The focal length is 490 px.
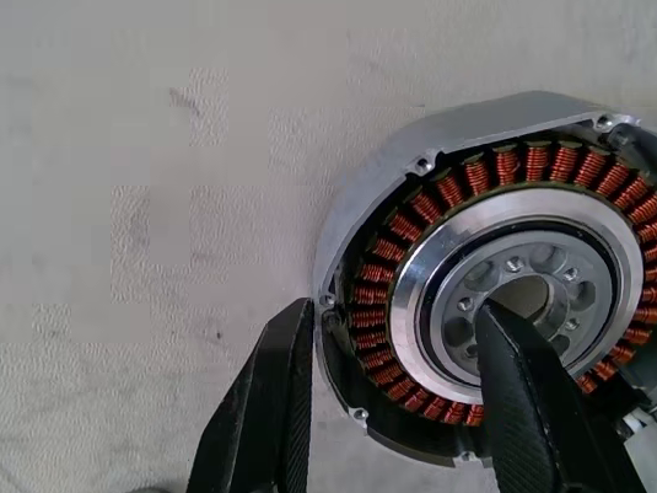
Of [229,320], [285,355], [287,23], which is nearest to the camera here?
[285,355]

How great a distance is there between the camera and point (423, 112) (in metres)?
0.116

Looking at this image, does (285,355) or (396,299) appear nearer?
(285,355)

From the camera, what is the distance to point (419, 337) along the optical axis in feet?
0.355

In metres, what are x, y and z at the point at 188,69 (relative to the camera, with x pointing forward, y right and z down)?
(0.104, -0.030, -0.038)

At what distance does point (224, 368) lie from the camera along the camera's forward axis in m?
0.138

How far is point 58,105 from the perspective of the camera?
0.102 meters

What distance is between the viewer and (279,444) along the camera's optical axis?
0.064 meters

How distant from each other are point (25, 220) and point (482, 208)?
0.328 ft

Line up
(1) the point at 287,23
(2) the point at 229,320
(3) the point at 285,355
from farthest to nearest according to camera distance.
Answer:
(2) the point at 229,320 → (1) the point at 287,23 → (3) the point at 285,355

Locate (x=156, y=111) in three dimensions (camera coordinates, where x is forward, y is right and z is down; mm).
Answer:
(106, -38, -29)

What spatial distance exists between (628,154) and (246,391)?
91 millimetres

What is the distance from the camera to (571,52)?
12.0 cm

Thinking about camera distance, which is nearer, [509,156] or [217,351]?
[509,156]

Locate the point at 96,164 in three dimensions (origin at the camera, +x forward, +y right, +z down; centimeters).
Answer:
(10.8, -5.1, -1.8)

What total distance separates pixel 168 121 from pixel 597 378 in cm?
11.8

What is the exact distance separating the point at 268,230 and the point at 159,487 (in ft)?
0.295

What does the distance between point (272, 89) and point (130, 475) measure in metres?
0.120

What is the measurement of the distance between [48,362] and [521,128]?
0.125 m

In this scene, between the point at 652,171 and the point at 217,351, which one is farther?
the point at 217,351

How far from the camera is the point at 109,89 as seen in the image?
0.337 ft

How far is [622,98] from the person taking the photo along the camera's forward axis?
12.7 centimetres

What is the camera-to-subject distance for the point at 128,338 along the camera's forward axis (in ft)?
0.420
